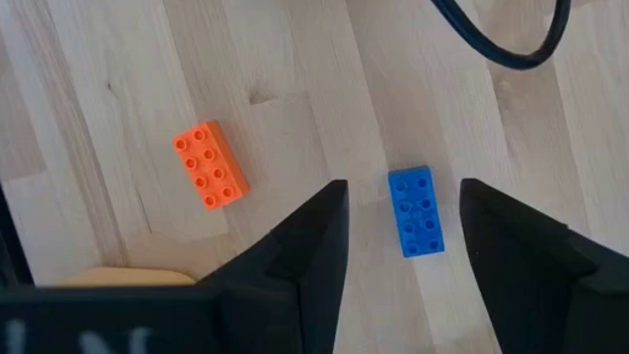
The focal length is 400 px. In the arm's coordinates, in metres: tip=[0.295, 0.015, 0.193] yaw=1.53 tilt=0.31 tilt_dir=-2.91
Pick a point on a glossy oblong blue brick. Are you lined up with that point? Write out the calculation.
Glossy oblong blue brick: pixel (415, 211)
Spot straight below the gripper: (401, 141)
Error right in the image ≈ 0.011 m
Error up in the image ≈ -0.051 m
Image right, in the arm's axes = (cos(yaw), sin(yaw)) = (cos(1.53), sin(1.53)) = (0.041, 0.999)
Image up, in the arm's axes = (-sin(yaw), cos(yaw)) = (-0.999, 0.041)
Move = error right × image right + error up × image up = 0.011 × (0.041, 0.999) + (-0.051) × (-0.999, 0.041) = (0.051, 0.009) m
New position = tip + move = (0.295, 0.015) + (0.051, 0.009) = (0.346, 0.024) m
Length of the move = √(0.051² + 0.009²) = 0.052 m
Lined up (within 0.02 m)? 0.052 ≥ 0.02, so no
